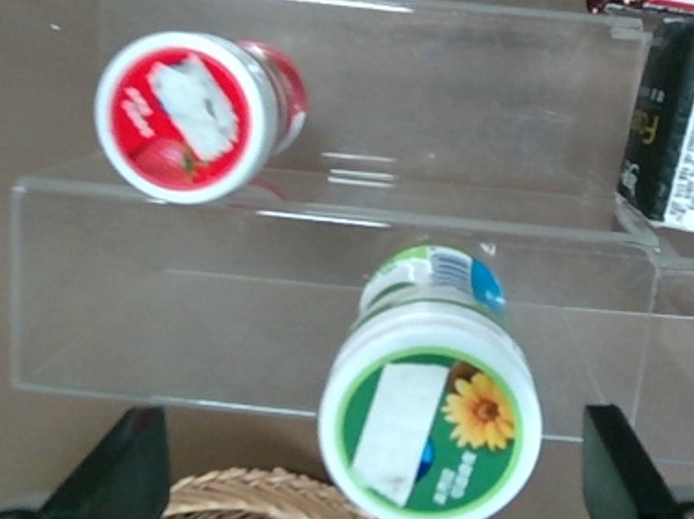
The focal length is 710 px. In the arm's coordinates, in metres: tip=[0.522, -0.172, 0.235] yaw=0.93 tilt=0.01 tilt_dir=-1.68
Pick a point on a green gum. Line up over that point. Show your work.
Green gum: at (431, 427)
Spot straight below the gripper: (383, 383)
Error right in the image ≈ 0.012 m
Error up in the image ≈ -0.011 m
Image right, in the arm's axes = (cos(yaw), sin(yaw)) = (cos(0.93), sin(0.93)) = (0.598, 0.802)
Image up, in the arm's axes = (-sin(yaw), cos(yaw)) = (-0.802, 0.598)
Move = error right * image right + error up * image up = 0.012 * (0.598, 0.802) + (-0.011) * (-0.802, 0.598) = (0.016, 0.003) m
Target = tip + move = (0.522, -0.172) + (0.016, 0.003) = (0.538, -0.169) m
Distance to move = sqrt(0.016^2 + 0.003^2) = 0.016 m
Lined up to begin with (within 0.02 m)? 0.016 < 0.02, so yes
